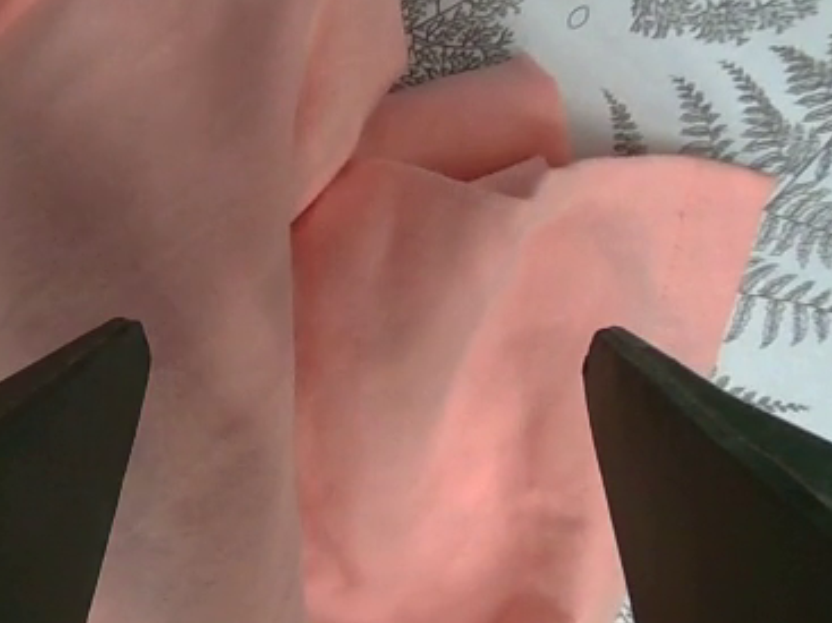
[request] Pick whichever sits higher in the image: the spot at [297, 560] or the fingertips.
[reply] the fingertips
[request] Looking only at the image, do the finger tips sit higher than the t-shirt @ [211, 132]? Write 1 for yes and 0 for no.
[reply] 0
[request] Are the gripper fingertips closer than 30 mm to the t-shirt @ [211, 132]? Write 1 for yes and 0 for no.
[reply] 0
